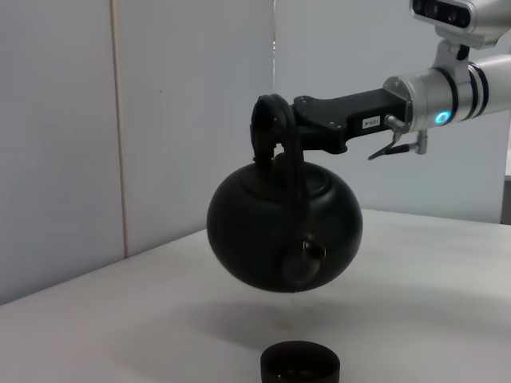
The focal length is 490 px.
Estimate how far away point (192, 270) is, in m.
0.570
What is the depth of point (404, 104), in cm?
41.8
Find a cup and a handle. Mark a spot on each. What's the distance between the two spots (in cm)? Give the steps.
Cup: pixel (300, 369), depth ≈ 33.7 cm
Handle: pixel (294, 148), depth ≈ 34.2 cm
Gap across the image ≈ 15.3 cm
Depth gap = 34.2 - 33.7 = 0.5 cm
Straight-line distance = √(gap across the image² + depth gap²) = √(15.3² + 0.5²) = 15.3 cm
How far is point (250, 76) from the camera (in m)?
0.836
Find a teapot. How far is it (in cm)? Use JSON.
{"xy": [283, 228], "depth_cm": 34.9}
